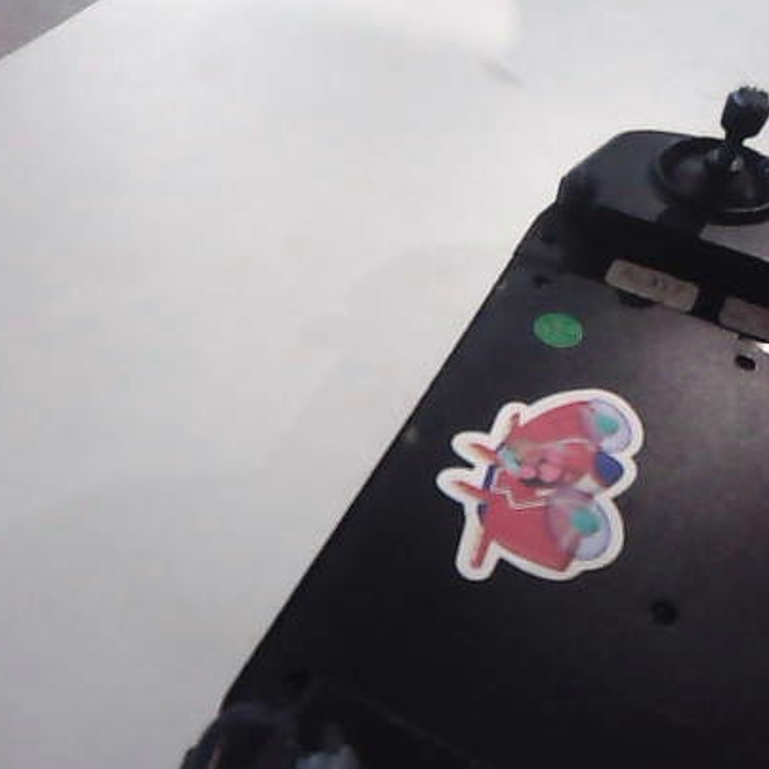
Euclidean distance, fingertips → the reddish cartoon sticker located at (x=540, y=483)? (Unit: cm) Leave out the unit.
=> 7.6
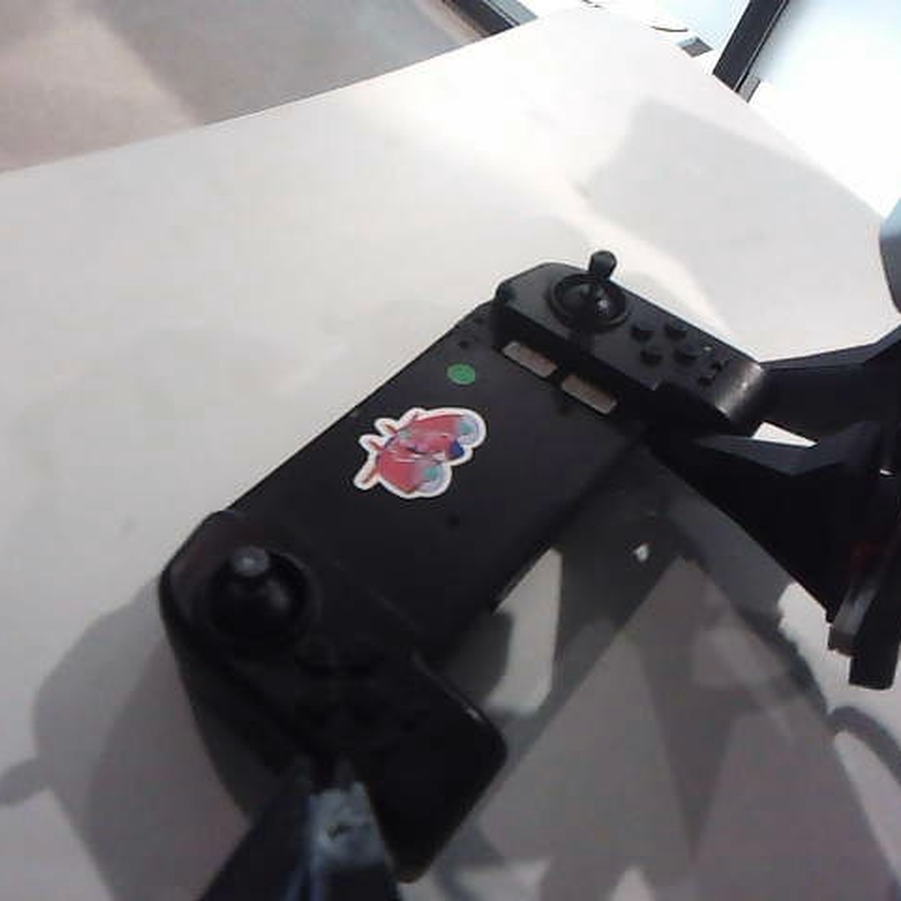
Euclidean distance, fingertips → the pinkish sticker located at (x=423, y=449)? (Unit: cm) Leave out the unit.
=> 19.2
